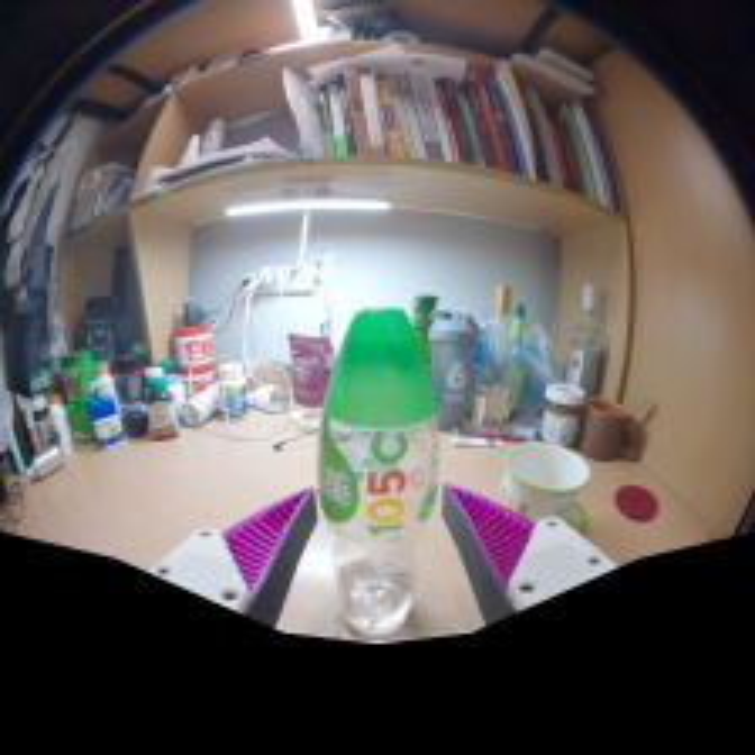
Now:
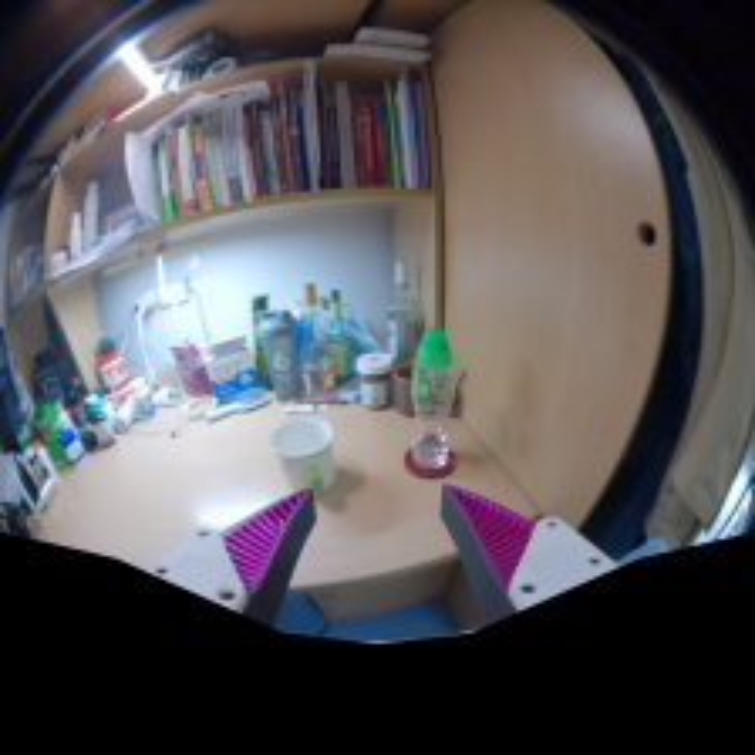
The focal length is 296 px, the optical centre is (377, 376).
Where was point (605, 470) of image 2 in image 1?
out of view
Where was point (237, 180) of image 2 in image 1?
[435, 144]
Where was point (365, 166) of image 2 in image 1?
[563, 174]
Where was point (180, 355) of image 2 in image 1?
[302, 347]
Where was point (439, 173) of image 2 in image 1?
[625, 200]
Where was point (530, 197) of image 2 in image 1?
[716, 229]
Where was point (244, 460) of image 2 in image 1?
hidden
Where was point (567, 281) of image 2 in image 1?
out of view
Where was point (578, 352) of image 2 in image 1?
out of view
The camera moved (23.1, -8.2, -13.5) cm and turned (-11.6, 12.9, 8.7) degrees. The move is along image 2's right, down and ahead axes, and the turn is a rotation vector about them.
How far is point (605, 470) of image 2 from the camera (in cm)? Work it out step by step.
In image 1: out of view, so can't triangulate
Estimated depth: about 25.1 cm
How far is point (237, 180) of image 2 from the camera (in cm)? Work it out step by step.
In image 1: (435, 144)
Lens distortion: too large to triangulate
Estimated depth: about 42.7 cm
